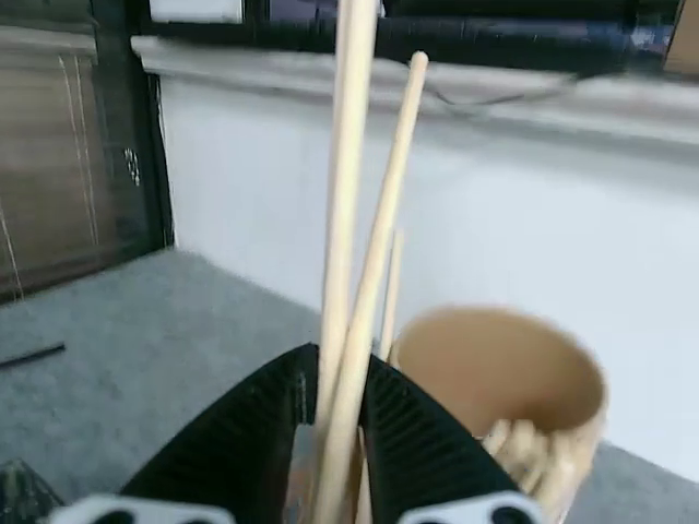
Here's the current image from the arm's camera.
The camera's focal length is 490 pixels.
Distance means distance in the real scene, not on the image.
I'm wondering how far pixel (660,102) is from pixel (177,55). -> about 0.442m
Let me know the depth of pixel (177,55). -> about 0.505m
If I'm looking through this camera, how far away is pixel (631,217)? -> about 0.325m
Which one is less deep in the scene, pixel (265,150) or pixel (660,102)? -> pixel (660,102)
